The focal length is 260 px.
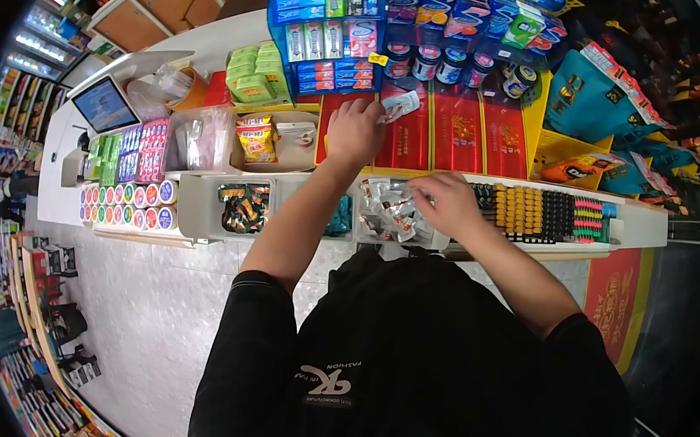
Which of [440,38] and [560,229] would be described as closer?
[440,38]

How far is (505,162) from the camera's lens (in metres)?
0.461

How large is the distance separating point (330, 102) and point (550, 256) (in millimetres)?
612

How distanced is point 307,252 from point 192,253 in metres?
1.432

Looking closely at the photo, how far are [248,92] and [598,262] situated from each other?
2.079 meters

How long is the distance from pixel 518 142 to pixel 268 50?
1.745ft

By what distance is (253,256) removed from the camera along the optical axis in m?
0.314

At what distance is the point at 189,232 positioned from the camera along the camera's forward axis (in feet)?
1.831

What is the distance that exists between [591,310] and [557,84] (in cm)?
181.1

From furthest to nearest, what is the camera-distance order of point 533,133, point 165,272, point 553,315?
1. point 165,272
2. point 533,133
3. point 553,315

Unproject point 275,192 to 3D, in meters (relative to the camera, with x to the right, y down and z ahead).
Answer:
(-0.182, -0.064, 0.620)

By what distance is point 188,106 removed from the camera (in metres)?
0.511

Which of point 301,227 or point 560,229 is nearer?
point 301,227

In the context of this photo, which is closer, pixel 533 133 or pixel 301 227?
pixel 301 227

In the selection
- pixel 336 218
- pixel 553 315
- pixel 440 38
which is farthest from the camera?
pixel 336 218

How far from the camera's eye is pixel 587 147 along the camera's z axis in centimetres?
40.8

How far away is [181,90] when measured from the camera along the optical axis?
0.441 m

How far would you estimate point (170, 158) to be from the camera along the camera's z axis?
55.2 centimetres

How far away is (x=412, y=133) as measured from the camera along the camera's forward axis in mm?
475

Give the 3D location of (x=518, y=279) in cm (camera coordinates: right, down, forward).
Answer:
(23.3, 8.5, 30.5)

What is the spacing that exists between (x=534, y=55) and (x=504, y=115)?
0.157 metres

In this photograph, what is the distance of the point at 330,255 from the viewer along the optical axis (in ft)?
4.482

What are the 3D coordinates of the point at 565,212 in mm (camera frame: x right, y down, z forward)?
(470, -16, 435)
